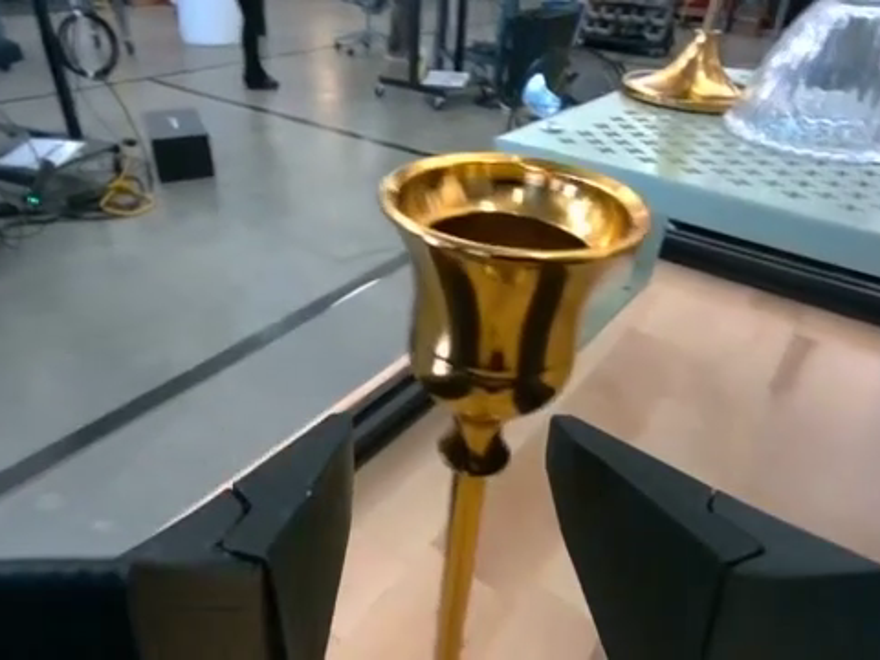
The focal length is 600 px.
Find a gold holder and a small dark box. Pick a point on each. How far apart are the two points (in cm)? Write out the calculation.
Gold holder: at (690, 85), depth ≈ 28.4 cm
Small dark box: at (180, 140), depth ≈ 293.6 cm
Gap in the image plane ≈ 149.2 cm
Depth gap = 293.6 − 28.4 = 265.2 cm
Straight-line distance = √(gap in the image plane² + depth gap²) = √(149.2² + 265.2²) = 304.3 cm
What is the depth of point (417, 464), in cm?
29.4
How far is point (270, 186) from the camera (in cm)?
291.1
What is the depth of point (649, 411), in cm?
33.0
